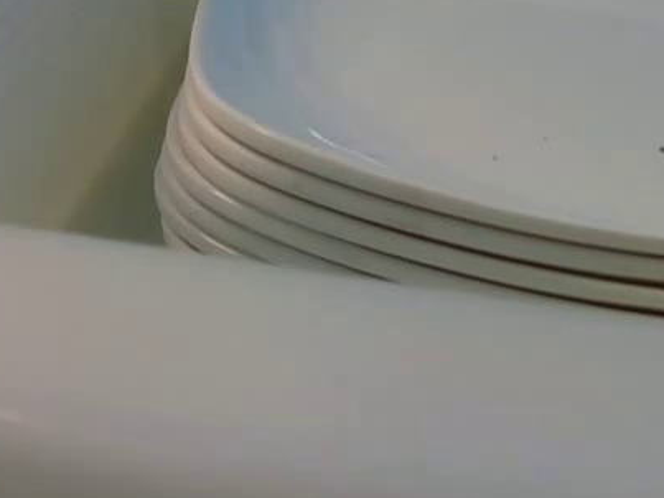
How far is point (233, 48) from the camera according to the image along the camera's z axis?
0.36 m

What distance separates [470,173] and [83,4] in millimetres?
126

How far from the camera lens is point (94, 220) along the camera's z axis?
41.7 cm

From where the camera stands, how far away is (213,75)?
0.34 meters

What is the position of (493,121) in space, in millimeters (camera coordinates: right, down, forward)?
(39, -31, 358)

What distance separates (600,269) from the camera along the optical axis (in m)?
0.30

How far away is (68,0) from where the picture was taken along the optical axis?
1.294 feet

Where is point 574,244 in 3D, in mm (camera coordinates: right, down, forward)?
(48, -1, 296)

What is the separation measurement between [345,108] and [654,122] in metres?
0.08

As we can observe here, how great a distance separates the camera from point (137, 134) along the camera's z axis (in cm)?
44.5

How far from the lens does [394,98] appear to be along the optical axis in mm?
363

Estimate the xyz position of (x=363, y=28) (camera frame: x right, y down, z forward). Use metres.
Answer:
(0.008, -0.058, 0.392)

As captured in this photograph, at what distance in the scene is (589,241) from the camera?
0.29 metres

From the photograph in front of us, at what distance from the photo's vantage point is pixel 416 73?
37.4 cm
